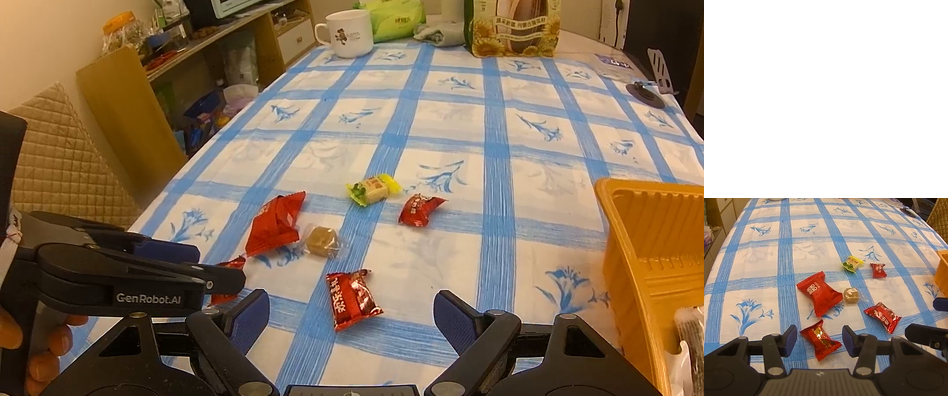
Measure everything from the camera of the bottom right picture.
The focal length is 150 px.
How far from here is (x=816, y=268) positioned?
10.21 inches

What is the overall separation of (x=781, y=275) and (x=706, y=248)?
0.837m

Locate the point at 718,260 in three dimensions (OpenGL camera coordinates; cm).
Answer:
(-22.2, 7.4, -24.6)

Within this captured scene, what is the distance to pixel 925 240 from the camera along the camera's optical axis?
410mm

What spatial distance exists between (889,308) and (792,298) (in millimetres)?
155

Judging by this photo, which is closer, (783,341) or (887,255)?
(783,341)

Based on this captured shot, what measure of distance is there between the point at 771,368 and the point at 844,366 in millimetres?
132

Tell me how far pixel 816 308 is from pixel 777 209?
0.364 m

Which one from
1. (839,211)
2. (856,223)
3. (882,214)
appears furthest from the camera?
(882,214)

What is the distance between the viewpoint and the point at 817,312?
0.648 feet

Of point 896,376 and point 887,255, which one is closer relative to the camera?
point 896,376

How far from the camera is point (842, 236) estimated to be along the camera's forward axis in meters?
0.328

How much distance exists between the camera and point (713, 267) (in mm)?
236

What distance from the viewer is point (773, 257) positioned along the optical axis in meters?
0.263

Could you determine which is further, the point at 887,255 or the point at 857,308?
the point at 887,255

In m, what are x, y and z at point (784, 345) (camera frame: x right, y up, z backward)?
(-0.029, -0.035, -0.100)

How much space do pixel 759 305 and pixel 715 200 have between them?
1025 mm

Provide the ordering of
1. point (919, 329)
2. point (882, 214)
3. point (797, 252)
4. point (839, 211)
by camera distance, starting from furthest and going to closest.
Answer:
1. point (882, 214)
2. point (839, 211)
3. point (797, 252)
4. point (919, 329)

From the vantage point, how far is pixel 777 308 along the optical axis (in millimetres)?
206

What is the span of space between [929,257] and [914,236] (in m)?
0.099

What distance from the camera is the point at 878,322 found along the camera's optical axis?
0.214 meters

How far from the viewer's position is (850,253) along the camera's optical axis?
0.972 feet

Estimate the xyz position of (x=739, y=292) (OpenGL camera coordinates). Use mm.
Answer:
(-137, 7, -212)
